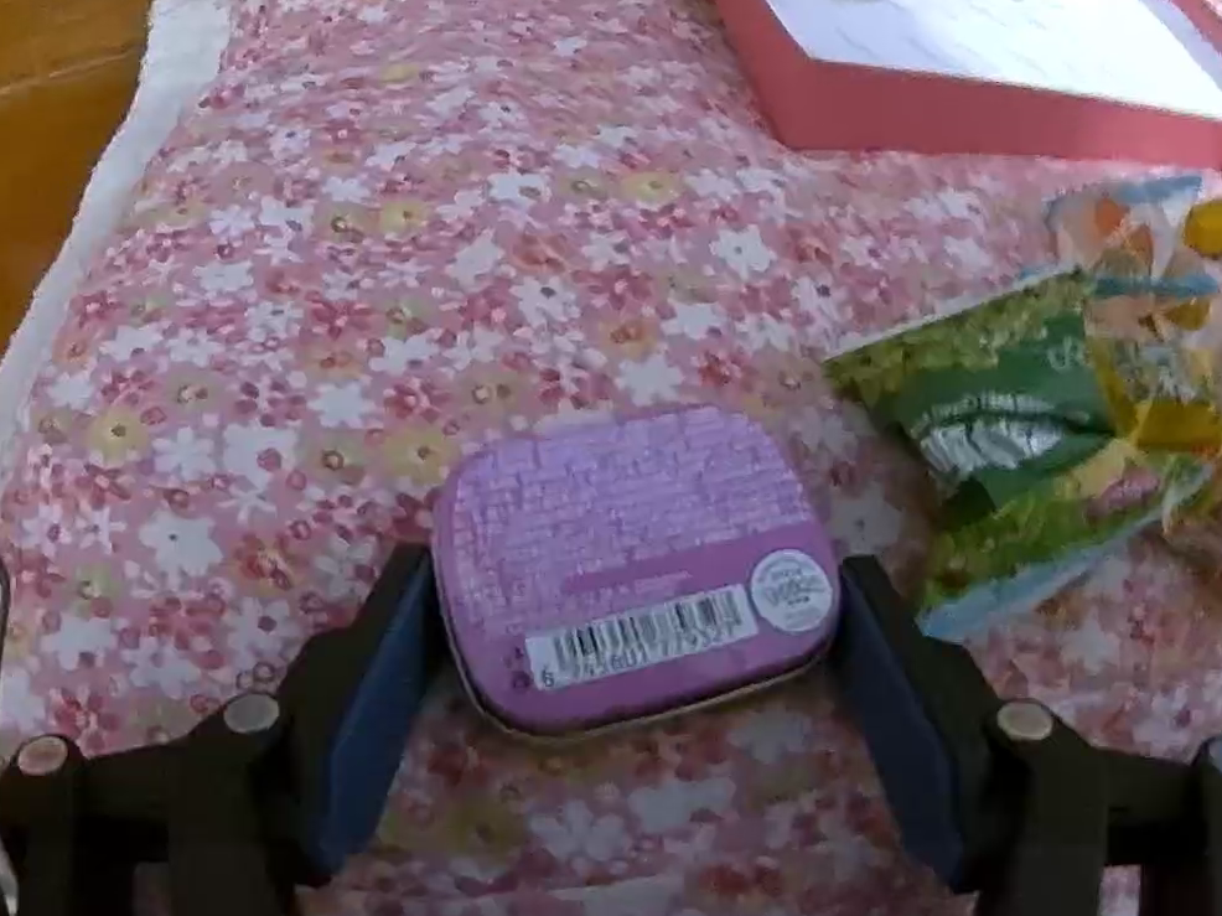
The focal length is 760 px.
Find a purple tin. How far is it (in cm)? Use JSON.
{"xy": [647, 564], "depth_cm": 9.9}
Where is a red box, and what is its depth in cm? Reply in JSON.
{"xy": [826, 105], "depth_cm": 19.5}
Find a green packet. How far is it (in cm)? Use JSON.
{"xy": [1011, 396], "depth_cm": 12.6}
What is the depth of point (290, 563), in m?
0.112
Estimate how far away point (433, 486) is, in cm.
12.6
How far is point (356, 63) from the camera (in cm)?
22.4
